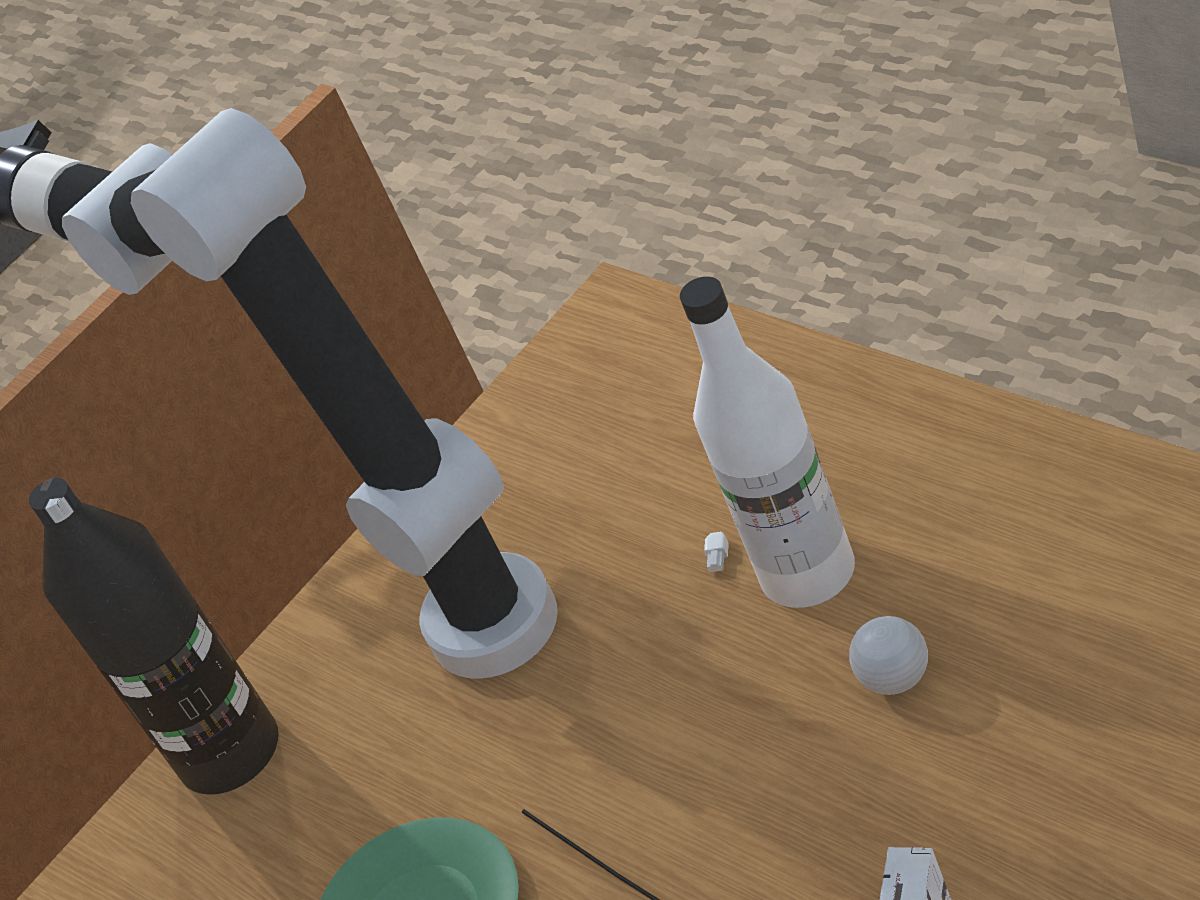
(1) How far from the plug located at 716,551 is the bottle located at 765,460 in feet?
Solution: 0.6 ft.
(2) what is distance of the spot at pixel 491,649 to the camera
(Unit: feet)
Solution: 6.0 ft.
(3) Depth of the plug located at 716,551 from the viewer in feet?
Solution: 6.1 ft.
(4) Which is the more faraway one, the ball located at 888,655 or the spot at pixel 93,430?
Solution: The spot at pixel 93,430.
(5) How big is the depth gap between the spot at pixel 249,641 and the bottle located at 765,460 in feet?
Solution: 2.3 ft.
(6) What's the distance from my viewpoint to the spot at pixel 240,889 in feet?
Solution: 5.9 ft.
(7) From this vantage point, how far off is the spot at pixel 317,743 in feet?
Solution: 6.1 ft.
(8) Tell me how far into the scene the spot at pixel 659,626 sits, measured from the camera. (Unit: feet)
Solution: 6.0 ft.
